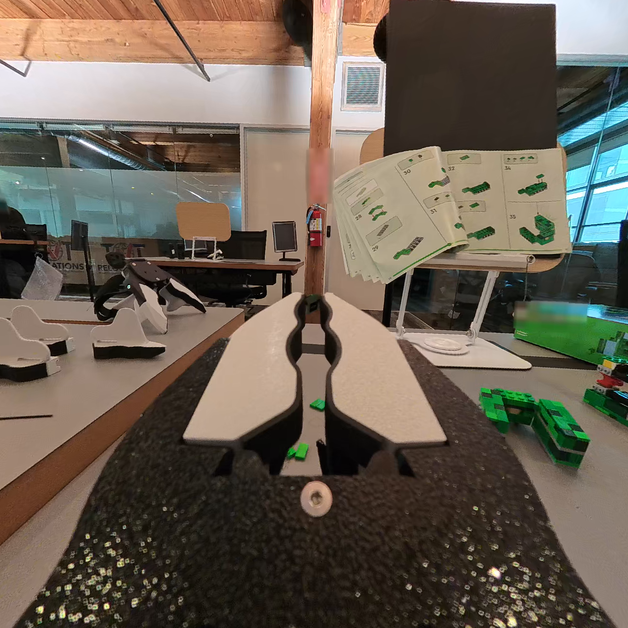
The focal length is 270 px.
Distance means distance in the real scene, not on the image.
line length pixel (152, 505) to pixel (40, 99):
5.7 m
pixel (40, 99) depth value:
3.5 m
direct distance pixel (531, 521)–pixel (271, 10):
4.5 m
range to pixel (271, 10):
3.0 m
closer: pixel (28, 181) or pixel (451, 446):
pixel (451, 446)
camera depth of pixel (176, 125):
3.6 m
